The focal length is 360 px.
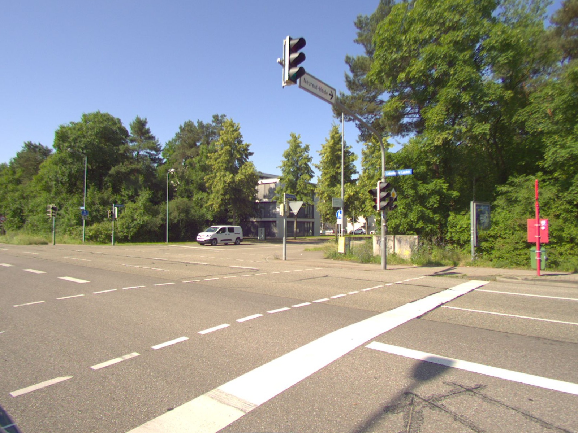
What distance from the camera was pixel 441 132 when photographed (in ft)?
61.7

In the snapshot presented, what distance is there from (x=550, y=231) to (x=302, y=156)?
36.9m

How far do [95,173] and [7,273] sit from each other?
3805 centimetres

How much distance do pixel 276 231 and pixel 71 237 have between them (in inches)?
1200

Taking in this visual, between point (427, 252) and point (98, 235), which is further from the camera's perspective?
point (98, 235)

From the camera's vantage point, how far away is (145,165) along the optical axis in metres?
42.9

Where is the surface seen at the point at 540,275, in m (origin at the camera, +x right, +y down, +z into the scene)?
(7.71, 1.78, 11.62)

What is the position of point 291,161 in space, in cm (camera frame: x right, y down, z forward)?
(24, -701, 4728)

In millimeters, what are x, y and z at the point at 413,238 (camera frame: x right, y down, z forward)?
(6068, 1053, 18052)

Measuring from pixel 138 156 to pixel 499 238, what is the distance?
139 feet

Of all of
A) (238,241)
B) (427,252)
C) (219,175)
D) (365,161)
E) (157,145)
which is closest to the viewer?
(427,252)

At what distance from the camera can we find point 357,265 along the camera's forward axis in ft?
55.8

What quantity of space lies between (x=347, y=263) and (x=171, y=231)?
27688 mm

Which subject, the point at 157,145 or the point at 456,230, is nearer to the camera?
the point at 456,230

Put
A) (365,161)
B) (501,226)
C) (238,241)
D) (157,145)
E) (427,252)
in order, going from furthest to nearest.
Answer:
(157,145) > (365,161) > (238,241) > (427,252) > (501,226)

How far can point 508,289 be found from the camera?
9.38m

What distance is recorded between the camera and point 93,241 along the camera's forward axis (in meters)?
33.7

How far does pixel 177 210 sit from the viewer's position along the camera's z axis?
38831 mm

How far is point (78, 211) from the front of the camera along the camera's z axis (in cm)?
3663

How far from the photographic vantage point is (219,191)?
37.0 metres

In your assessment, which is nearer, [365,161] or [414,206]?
[414,206]

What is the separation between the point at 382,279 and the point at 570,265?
829cm

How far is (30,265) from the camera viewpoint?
1292 centimetres
